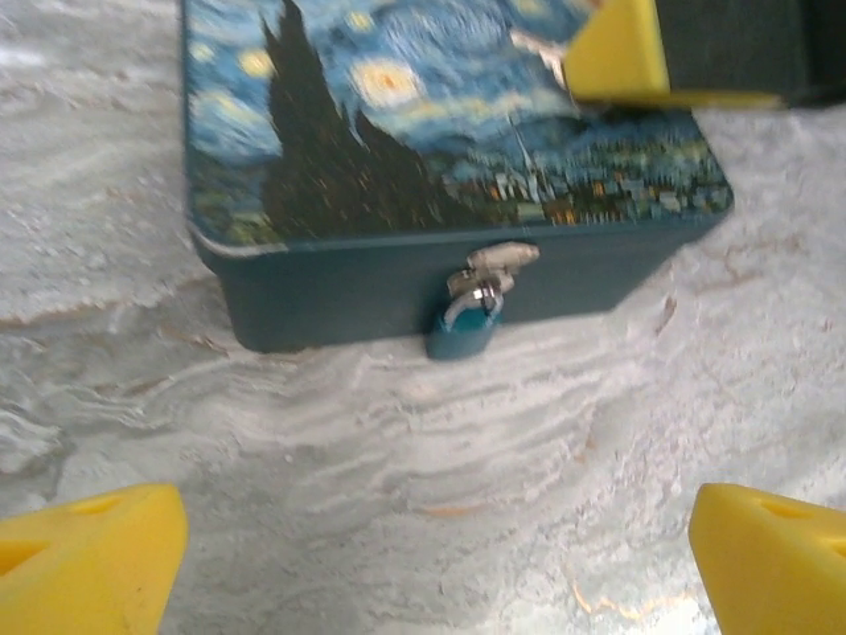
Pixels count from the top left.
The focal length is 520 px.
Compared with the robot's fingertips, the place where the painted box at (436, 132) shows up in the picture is higher.
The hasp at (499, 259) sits 8.6 centimetres from the gripper's fingertips.
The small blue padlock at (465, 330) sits 9.9 centimetres from the gripper's fingertips.
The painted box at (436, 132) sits 11.4 centimetres from the gripper's fingertips.
